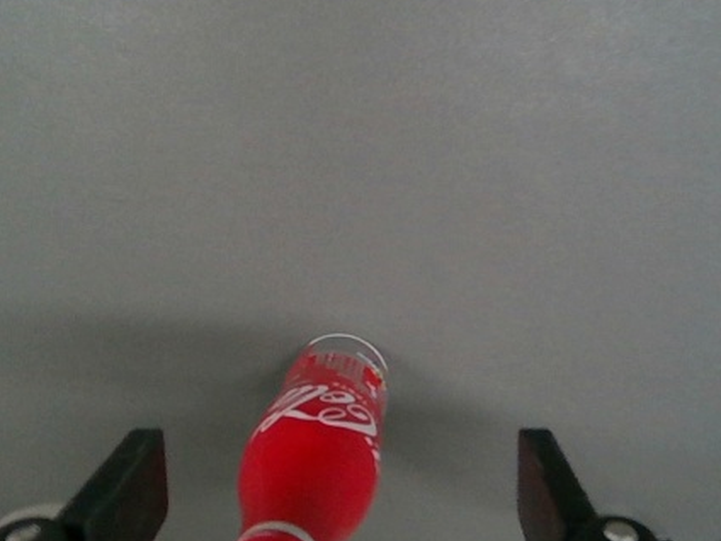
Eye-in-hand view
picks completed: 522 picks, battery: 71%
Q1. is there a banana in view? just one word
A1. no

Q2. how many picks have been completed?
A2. 522 picks

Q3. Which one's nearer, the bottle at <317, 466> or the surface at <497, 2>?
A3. The bottle at <317, 466>

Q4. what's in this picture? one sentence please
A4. a red coca-cola bottle sits on a plain grey surface between the two dark fingers of a gripper.

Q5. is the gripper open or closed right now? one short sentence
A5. the gripper is open.

